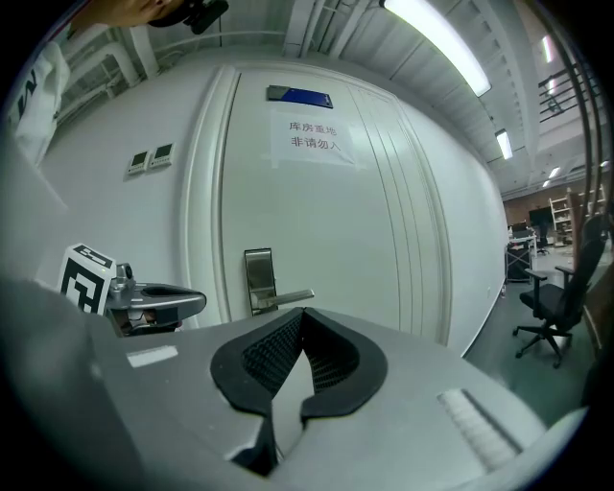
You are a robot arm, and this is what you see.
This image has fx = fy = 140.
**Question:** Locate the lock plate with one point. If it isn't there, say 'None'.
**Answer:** (257, 273)

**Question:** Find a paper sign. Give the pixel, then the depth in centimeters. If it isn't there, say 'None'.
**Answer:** (314, 141), 44 centimeters

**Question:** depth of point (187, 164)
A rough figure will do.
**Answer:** About 32 centimeters from the camera.

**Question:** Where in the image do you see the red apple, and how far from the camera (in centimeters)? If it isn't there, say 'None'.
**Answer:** None

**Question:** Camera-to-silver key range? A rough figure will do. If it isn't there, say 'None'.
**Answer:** None

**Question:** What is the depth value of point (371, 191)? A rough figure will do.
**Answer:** The depth is 48 centimeters.

